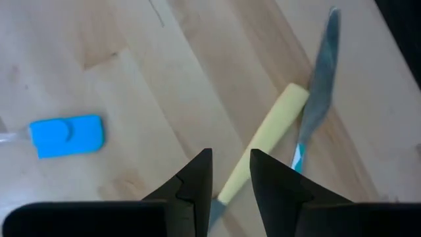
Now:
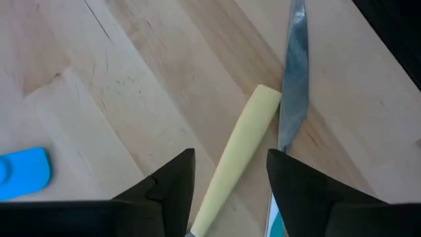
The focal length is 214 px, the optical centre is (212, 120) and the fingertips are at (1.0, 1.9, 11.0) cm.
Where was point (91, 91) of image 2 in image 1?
[142, 71]
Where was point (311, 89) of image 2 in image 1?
[334, 91]
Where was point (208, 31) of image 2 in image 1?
[251, 30]
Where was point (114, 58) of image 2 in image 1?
[166, 45]
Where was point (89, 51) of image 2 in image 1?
[144, 37]
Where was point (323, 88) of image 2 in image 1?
[344, 92]
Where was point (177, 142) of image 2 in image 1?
[213, 123]
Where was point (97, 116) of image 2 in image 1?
[146, 93]
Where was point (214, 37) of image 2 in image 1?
[256, 35]
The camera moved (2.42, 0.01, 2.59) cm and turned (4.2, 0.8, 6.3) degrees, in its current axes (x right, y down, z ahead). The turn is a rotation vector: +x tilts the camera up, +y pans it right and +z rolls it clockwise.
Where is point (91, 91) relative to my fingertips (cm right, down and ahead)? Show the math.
Same point in image 1: (142, 71)
Lens distortion: small
Corrected for the turn = (142, 71) rotated by (-4.2, -0.8, -6.3) degrees = (136, 95)
Parallax in x = 136 - 91 = 45 px
Pixels from centre = 136 - 212 = -76 px
Depth = (focal length · move right - pixels from centre · move ahead) / parallax = (214 · 2.42 - (-76) · 2.59) / 45 = (517.88 - (-196.84)) / 45 = 714.72 / 45 = 15.9 cm
Right of the camera = (x - centre x) · depth / focal length = (91 - 212) · 15.9 / 214 = -9.0 cm
Down from the camera = (y - centre y) · depth / focal length = (91 - 120) · 15.9 / 214 = -2.2 cm
Offset = (right, down, depth) - fingertips = (-9.0, -2.2, 15.9) - (1.0, 1.9, 11.0) = (-10.0, -4.1, 4.9) cm
Between the fingers? no
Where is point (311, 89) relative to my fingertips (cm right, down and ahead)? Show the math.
Same point in image 1: (334, 91)
Lens distortion: small
Corrected for the turn = (334, 91) rotated by (-4.2, -0.8, -6.3) degrees = (326, 94)
Parallax in x = 326 - 311 = 15 px
Pixels from centre = 326 - 212 = 114 px
Depth = (focal length · move right - pixels from centre · move ahead) / parallax = (214 · 2.42 - 114 · 2.59) / 15 = (517.88 - 295.26) / 15 = 222.62 / 15 = 14.8 cm
Right of the camera = (x - centre x) · depth / focal length = (311 - 212) · 14.8 / 214 = 6.8 cm
Down from the camera = (y - centre y) · depth / focal length = (89 - 120) · 14.8 / 214 = -2.1 cm
Offset = (right, down, depth) - fingertips = (6.8, -2.1, 14.8) - (1.0, 1.9, 11.0) = (5.8, -4.0, 3.8) cm
Between the fingers? no
